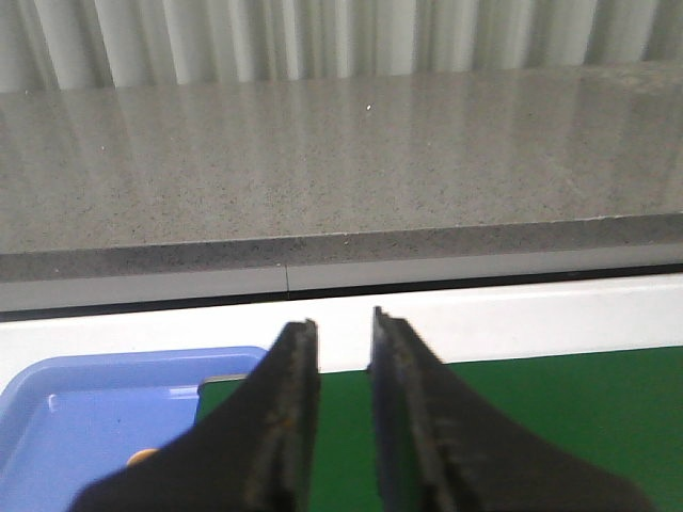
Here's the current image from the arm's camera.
Operator: distance from camera to the blue tray @ column 64, row 378?
Robot: 52.0 cm
Operator: How far is the blue tray @ column 64, row 378 from the spot at pixel column 308, row 269?
Robot: 27.2 cm
Operator: Give the depth of the spot at pixel column 411, row 486 relative to the camera.
Robot: 7.4 cm
Operator: The spot at pixel column 308, row 269 is less than 33 cm from camera, true? True or false?
Robot: false
Operator: Is it more than 140 cm from the camera to the spot at pixel column 381, row 146? True or false?
Robot: false
Operator: Let me know the depth of the spot at pixel column 291, row 189.
Robot: 68.0 cm
